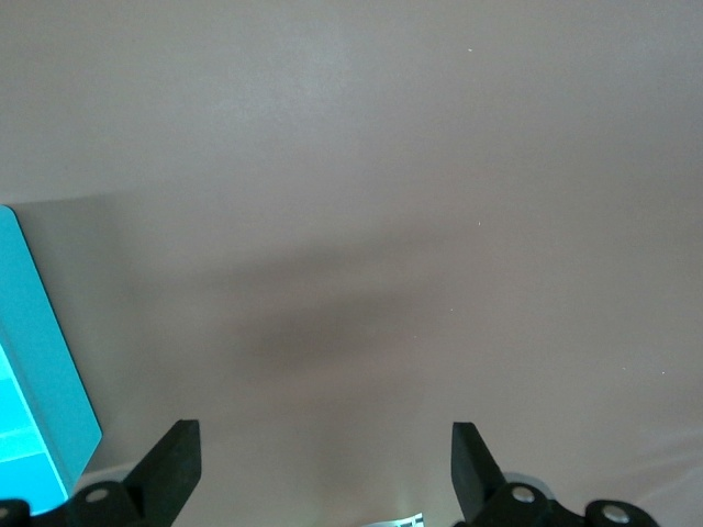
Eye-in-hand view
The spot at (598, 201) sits 54 cm from the camera.
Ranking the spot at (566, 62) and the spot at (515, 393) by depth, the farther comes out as the spot at (515, 393).
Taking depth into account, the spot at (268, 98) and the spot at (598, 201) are 42 cm apart.
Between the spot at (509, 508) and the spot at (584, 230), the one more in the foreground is the spot at (509, 508).
